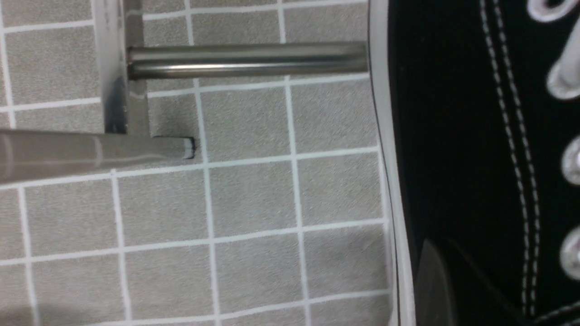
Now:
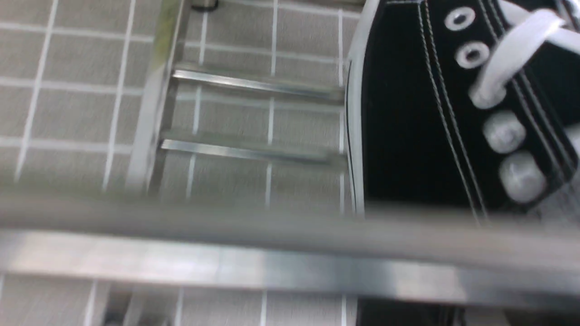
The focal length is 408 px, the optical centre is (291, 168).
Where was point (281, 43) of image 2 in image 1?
out of view
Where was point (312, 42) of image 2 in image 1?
out of view
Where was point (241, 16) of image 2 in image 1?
out of view
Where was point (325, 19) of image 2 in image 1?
out of view
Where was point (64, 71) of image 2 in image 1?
out of view
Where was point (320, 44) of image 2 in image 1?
out of view
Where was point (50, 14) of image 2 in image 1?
out of view
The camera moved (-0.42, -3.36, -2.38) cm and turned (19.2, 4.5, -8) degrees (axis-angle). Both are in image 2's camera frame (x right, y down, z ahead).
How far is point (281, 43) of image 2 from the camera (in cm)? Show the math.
Same point in image 1: out of view, so can't triangulate
Estimated depth ~ 30.4 cm
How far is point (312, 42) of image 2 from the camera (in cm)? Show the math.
Same point in image 1: out of view, so can't triangulate
Estimated depth ~ 30.8 cm
